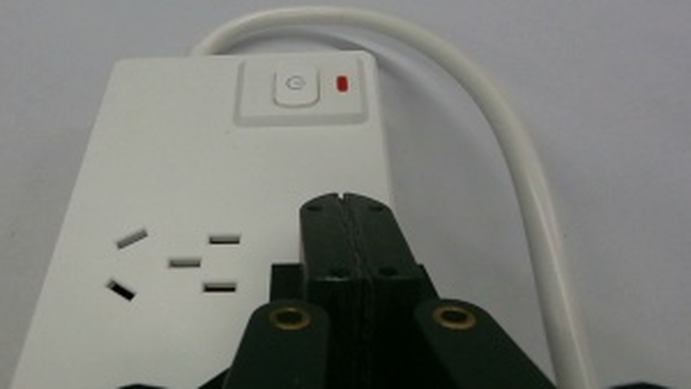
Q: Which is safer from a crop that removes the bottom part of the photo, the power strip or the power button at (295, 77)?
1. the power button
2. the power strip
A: 1
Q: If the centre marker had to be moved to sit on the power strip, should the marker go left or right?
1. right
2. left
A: 2
